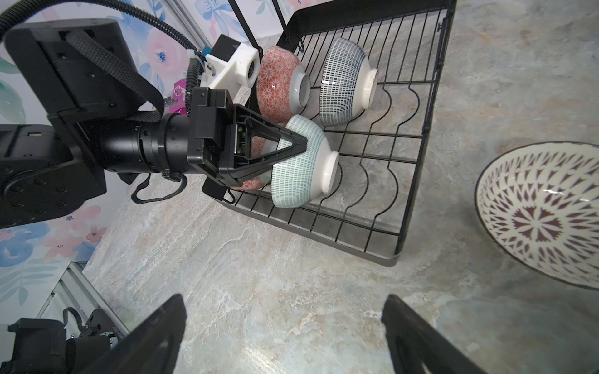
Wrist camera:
Q1. Q: in the gripper's own frame, how should the end effector translate to align with the dark blue bowl near (347, 80)? Reply in plain English.
A1. Aligning the claw with the dark blue bowl near (347, 80) in the tool frame takes 7.7cm to the right and 8.2cm up.

Q2. Could you tell me the side and height adjustment to line the gripper up with the mint green bowl near (301, 168)? Reply in plain English.
A2. For the TCP to aim directly at the mint green bowl near (301, 168), the required in-plane correction is 1.4cm to the right and 0.3cm up.

Q3. Operator question: is the red-patterned bowl near (278, 83) on the right of the gripper? Write 1 for yes and 0 for no.
A3. 0

Q4. which way in the cam pic up or down so the jaws face the red-patterned bowl near (278, 83)
Reply in plain English.
A4. Aiming the end effector at the red-patterned bowl near (278, 83) requires, in the camera image, a move up.

Q5. How far forward is the red-patterned bowl near (278, 83), measured from the fingertips along where the gripper points? Reply in plain English.
A5. The gripper's remaining advance to be level with the red-patterned bowl near (278, 83) is 29.1cm.

